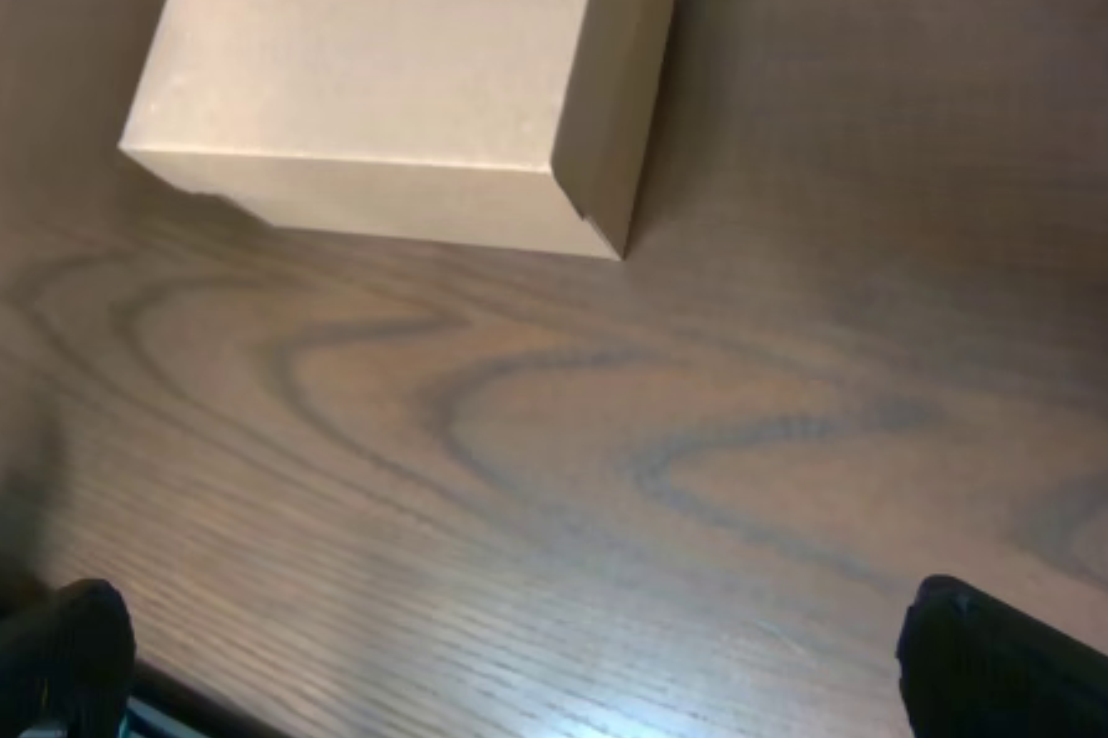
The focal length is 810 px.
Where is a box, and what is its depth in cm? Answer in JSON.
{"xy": [403, 73], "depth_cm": 28.7}
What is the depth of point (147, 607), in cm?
40.4
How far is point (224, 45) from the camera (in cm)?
32.5
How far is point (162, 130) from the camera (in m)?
0.327
